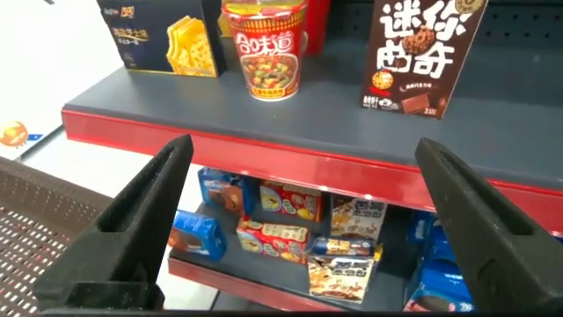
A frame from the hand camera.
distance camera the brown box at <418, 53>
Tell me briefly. It's roughly 27.5 centimetres from the lens.
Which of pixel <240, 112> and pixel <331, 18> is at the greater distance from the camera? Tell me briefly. That's pixel <331, 18>.
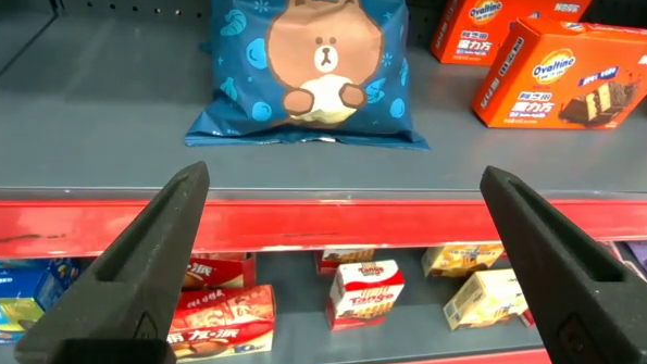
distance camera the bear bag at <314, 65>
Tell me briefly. It's roughly 28.4 centimetres from the lens.
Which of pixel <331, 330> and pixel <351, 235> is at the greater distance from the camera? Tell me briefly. That's pixel <331, 330>.
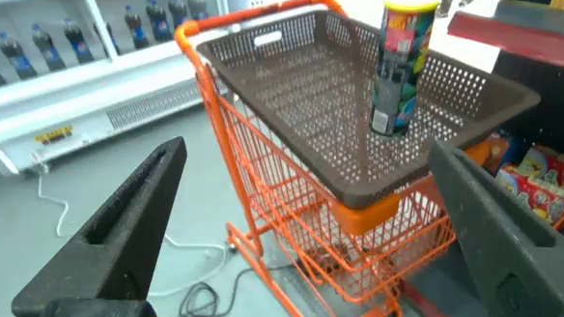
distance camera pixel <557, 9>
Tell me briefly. It's roughly 56.2 centimetres from the lens.
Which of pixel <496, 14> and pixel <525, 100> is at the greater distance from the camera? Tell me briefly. That's pixel <496, 14>.
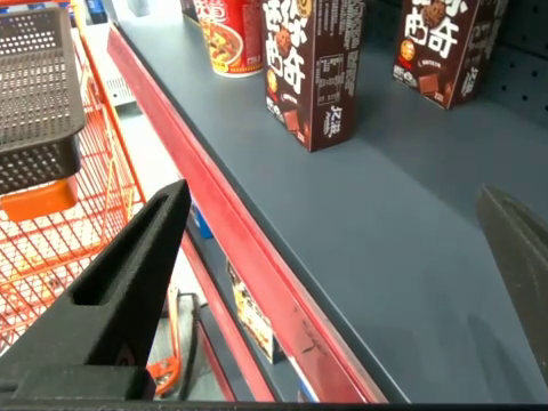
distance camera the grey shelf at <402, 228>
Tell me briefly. It's roughly 27.2 centimetres from the lens.
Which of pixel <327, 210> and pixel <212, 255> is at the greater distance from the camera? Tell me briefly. That's pixel <212, 255>.
